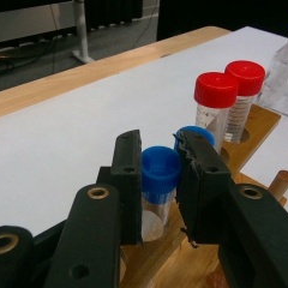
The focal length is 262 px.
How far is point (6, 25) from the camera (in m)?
1.462
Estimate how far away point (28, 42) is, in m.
2.048
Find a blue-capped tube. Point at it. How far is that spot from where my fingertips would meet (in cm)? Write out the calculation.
Where the fingertips would meet: pixel (156, 161), depth ~ 11.4 cm
Blue-capped tube: pixel (158, 180), depth ~ 9.1 cm
Ahead = object depth - fingertip depth = 9.1 - 11.4 = -2.3 cm
Right of the fingertips ~ -0.1 cm
Down from the fingertips ~ 0.5 cm
Distance = sqrt(ahead**2 + right**2 + down**2) = sqrt((-2.3)**2 + (-0.1)**2 + 0.5**2) = 2.4 cm
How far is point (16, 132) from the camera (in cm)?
29.9
